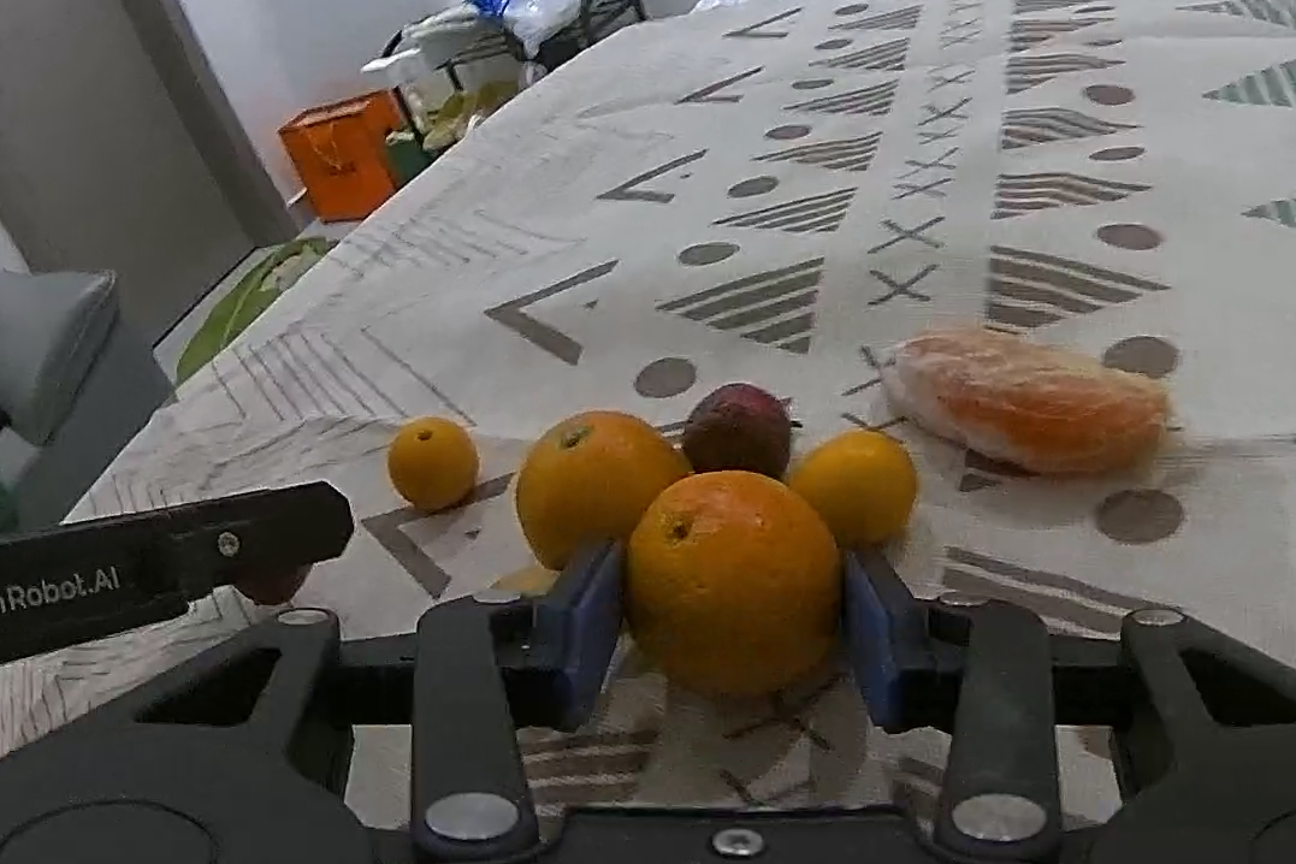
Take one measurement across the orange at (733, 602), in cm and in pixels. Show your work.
Real size ≈ 3.4 cm
Endpoints: (733, 472), (733, 696)
Size in pixels = 696 − 472 = 224 px
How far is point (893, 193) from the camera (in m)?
0.277
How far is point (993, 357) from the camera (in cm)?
18.9
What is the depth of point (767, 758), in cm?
15.1
